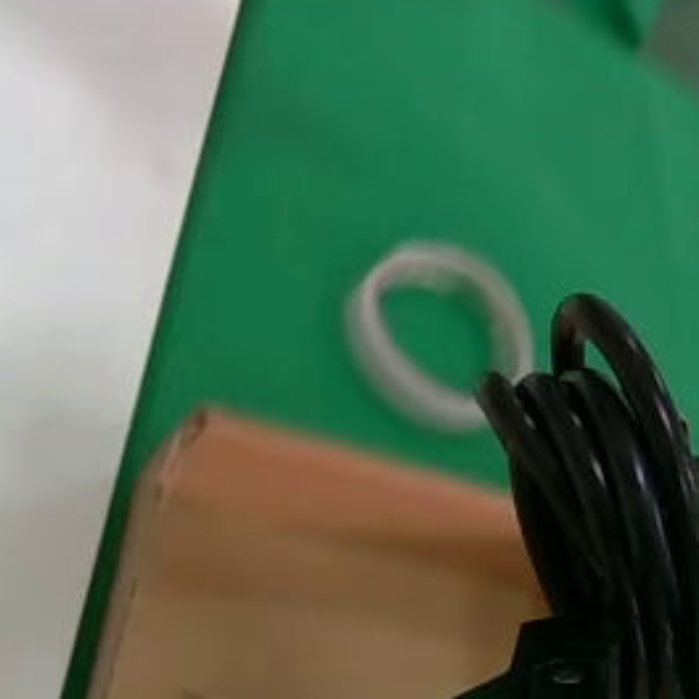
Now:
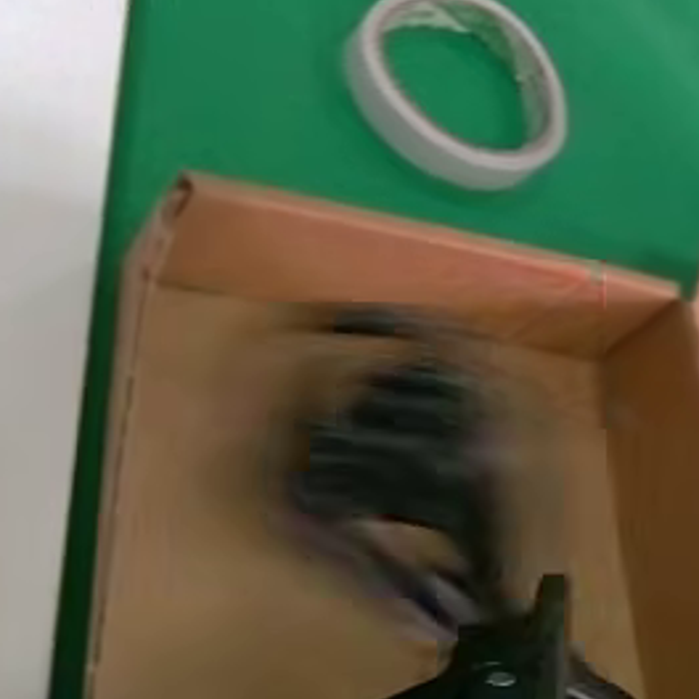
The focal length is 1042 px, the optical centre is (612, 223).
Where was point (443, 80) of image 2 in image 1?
[428, 333]
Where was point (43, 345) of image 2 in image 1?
[63, 544]
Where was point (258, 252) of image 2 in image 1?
[251, 479]
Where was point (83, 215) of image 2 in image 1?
[112, 435]
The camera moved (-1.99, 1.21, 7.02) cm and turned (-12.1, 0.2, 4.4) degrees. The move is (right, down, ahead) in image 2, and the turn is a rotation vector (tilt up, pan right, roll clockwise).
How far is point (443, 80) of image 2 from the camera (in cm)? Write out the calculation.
Same point in image 1: (428, 333)
Lens distortion: small
Without the rotation = (428, 333) rotated by (12.1, -0.2, -4.4) degrees = (425, 126)
Disparity in y = 126 − 80 = 46 px
Pixels from centre = 126 − 223 = -97 px
Depth = (focal length × move down − pixels from centre × move ahead) / disparity = (1042 × 1.21 − (-97) × 7.02) / 46 = (1260.82 − (-680.94)) / 46 = 1941.76 / 46 = 42.2 cm
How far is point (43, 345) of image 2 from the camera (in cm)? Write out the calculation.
Same point in image 1: (63, 544)
Lens distortion: small
Without the rotation = (63, 544) rotated by (12.1, -0.2, -4.4) degrees = (100, 354)
Disparity in x = 100 − 43 = 57 px
Pixels from centre = 100 − 612 = -512 px
Depth = (focal length × move right − pixels from centre × move ahead) / disparity = (1042 × (-1.99) − (-512) × 7.02) / 57 = (-2073.58 − (-3594.24)) / 57 = 1520.66 / 57 = 26.7 cm
